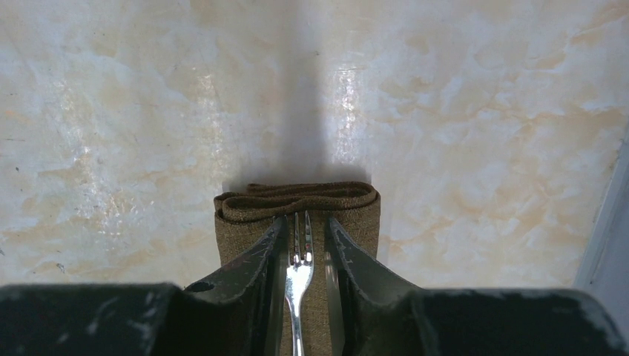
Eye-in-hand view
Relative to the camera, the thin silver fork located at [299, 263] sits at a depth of 157 mm.
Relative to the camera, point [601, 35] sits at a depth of 152 mm.
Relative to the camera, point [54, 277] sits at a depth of 182 mm.
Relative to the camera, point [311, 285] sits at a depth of 164 mm.
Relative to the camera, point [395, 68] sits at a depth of 151 mm.
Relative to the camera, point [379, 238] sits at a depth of 186 mm.
